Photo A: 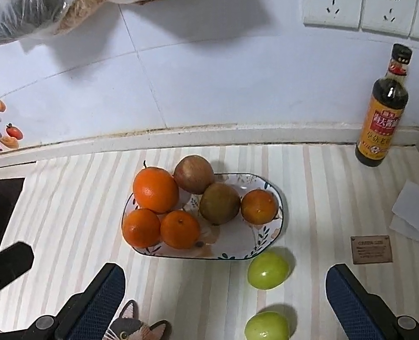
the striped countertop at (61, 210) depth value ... 553 millimetres
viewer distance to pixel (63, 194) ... 581 millimetres
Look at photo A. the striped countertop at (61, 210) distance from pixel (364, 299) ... 624 millimetres
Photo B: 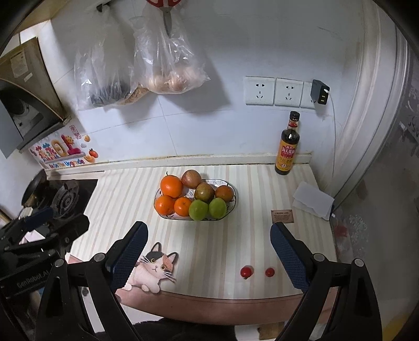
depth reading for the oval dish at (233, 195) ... 531 millimetres
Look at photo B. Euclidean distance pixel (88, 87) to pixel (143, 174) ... 460 millimetres
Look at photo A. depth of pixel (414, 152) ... 472 millimetres
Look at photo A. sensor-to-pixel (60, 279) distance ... 447 millimetres
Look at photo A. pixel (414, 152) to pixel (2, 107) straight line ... 1000 millimetres
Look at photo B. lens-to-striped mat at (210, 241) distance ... 469 millimetres
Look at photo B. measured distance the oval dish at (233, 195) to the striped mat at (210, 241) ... 169 millimetres
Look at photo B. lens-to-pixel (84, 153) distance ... 680 millimetres
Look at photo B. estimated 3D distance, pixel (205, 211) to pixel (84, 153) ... 723 millimetres
